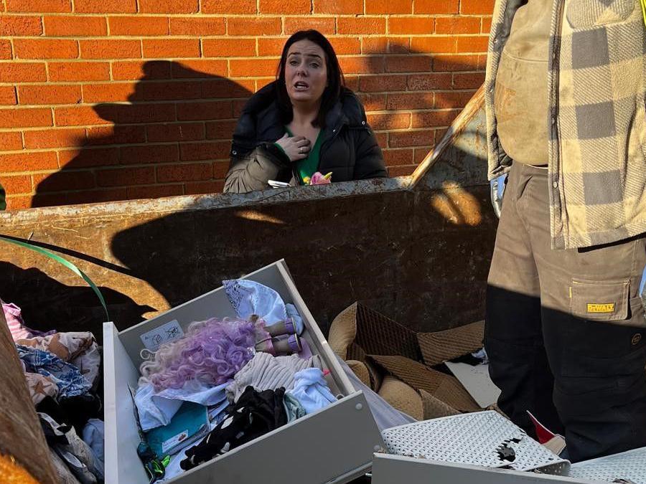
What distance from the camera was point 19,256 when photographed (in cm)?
293

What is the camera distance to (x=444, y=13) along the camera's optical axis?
188 inches

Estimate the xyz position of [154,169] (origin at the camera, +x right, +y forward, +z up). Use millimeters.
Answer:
(-1126, 4432, 485)

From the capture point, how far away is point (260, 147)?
3.62 meters

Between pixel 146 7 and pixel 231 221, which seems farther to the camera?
pixel 146 7

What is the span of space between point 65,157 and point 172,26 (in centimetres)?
108

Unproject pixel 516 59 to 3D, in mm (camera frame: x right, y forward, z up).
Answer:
(621, 2120, 585)

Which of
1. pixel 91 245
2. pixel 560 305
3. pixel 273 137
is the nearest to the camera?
pixel 560 305

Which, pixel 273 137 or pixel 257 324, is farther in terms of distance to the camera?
pixel 273 137

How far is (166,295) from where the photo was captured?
124 inches

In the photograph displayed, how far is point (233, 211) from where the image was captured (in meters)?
3.09

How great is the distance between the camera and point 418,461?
1.56m

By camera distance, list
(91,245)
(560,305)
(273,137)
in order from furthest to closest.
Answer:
(273,137)
(91,245)
(560,305)

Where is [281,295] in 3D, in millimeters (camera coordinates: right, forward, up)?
(-165, 2597, -211)

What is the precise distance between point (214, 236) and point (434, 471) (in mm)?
1804

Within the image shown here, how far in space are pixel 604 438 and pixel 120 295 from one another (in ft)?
6.98

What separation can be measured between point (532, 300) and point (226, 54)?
2885 mm

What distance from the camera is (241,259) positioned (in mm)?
3160

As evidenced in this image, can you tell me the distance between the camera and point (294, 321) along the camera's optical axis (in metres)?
2.39

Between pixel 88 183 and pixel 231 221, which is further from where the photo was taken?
pixel 88 183

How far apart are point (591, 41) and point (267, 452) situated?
140cm

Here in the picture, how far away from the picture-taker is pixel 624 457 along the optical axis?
1853mm

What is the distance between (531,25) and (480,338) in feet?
6.03
